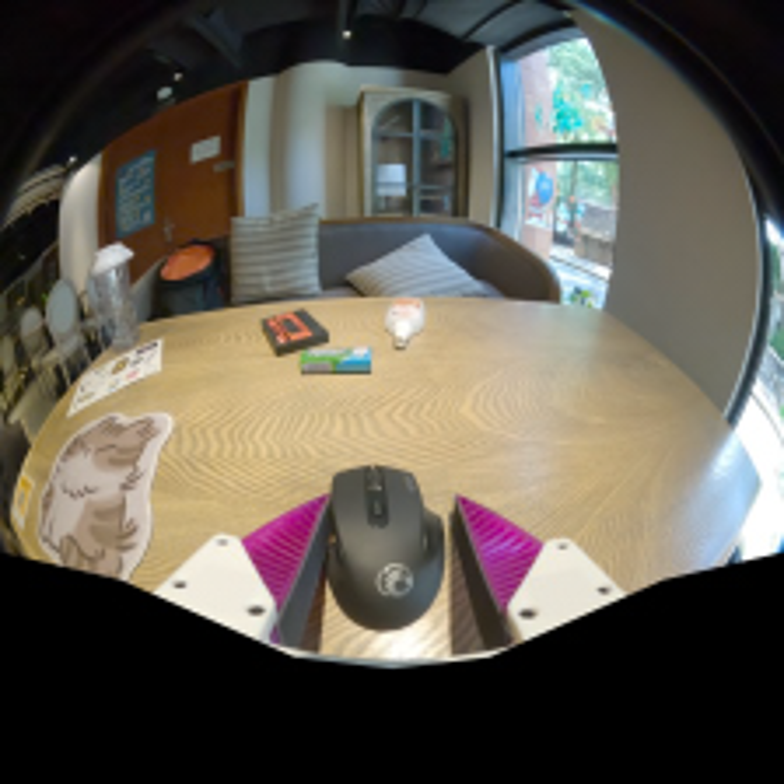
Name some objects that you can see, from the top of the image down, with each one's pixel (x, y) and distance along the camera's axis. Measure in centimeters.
wooden display cabinet: [411, 141], 172.6 cm
striped pillow: [274, 257], 118.4 cm
striped pillow: [421, 267], 121.2 cm
gray sofa: [509, 271], 122.8 cm
black trash bin: [190, 278], 102.4 cm
black orange box: [292, 330], 42.5 cm
white light bulb: [404, 330], 41.7 cm
green blue small box: [344, 358], 35.1 cm

